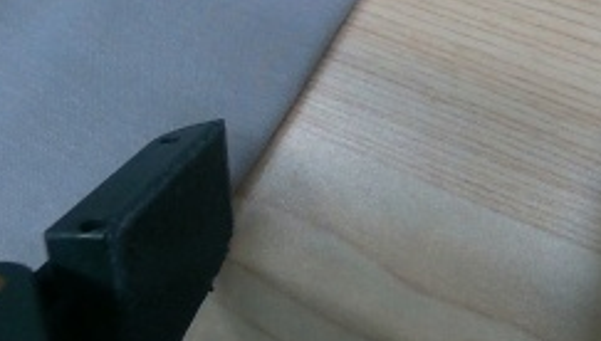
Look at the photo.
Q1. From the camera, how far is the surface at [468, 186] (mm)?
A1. 104

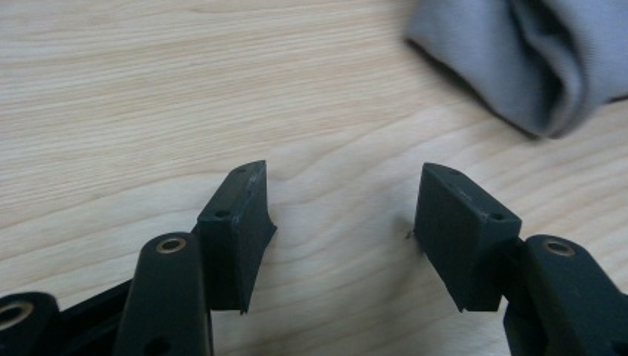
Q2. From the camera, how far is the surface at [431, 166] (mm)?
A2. 89

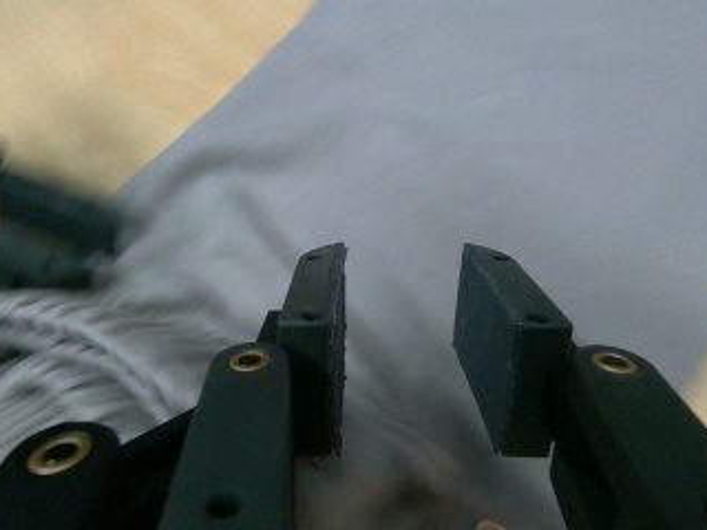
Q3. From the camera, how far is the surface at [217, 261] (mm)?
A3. 181

